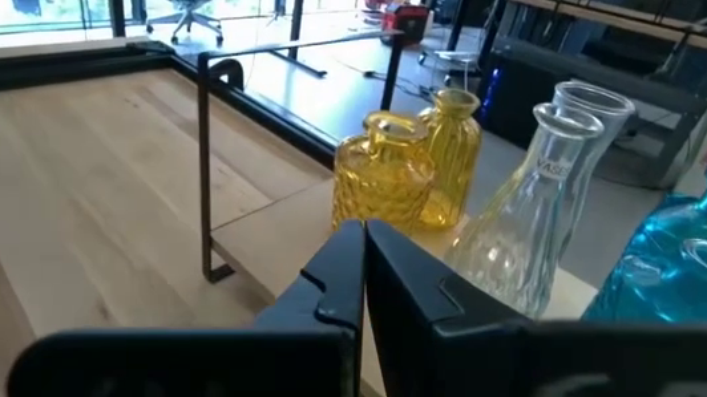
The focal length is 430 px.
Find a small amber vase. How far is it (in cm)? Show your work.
Pixel: (384, 163)
Endpoints: (334, 169), (434, 174)
Size in the image = sqrt((434 - 334)^2 + (174 - 169)^2) = 100 px
Physical size ≈ 6.8 cm
Distance = focal length * physical size / size in the image = 430 * 6.8 / 100 = 29.2 cm
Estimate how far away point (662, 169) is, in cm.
262.3
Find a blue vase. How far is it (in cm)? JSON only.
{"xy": [673, 283], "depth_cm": 20.7}
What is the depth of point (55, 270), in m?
0.33
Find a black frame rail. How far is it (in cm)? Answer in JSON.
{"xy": [227, 90], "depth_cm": 63.8}
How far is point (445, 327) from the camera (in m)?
0.06
